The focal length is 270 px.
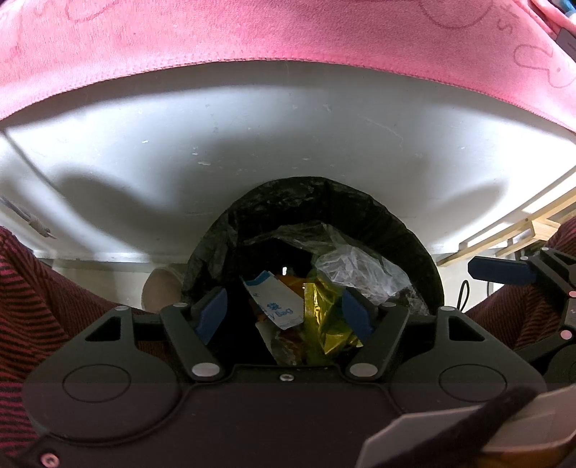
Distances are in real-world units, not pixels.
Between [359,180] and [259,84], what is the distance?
194 mm

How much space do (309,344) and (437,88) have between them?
319 mm

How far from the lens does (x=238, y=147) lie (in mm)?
277

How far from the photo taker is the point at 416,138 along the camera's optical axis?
269 mm

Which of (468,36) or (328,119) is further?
(328,119)

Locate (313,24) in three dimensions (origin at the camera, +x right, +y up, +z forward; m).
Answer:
(0.015, 0.109, 0.114)

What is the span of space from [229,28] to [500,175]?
442 mm

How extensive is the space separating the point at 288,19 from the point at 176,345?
0.153 metres

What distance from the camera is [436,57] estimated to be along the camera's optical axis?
0.410 ft

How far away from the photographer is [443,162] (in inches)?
12.18

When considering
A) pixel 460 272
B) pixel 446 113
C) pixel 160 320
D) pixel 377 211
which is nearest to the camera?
pixel 160 320

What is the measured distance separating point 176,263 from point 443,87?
0.596m

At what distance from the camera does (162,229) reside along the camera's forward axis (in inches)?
17.42

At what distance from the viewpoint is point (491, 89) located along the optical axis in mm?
138

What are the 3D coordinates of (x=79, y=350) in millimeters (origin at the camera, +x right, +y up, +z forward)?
(-62, -37, 56)

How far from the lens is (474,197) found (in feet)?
1.301

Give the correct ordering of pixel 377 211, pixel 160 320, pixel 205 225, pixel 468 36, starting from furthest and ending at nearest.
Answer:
pixel 205 225, pixel 377 211, pixel 468 36, pixel 160 320

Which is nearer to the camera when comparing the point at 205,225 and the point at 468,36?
the point at 468,36

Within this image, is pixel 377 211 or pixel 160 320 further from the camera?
pixel 377 211

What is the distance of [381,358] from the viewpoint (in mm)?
64

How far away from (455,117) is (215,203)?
333 millimetres

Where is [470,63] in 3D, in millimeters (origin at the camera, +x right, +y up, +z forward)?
(124, 111, 124)

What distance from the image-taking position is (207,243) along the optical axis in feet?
0.937
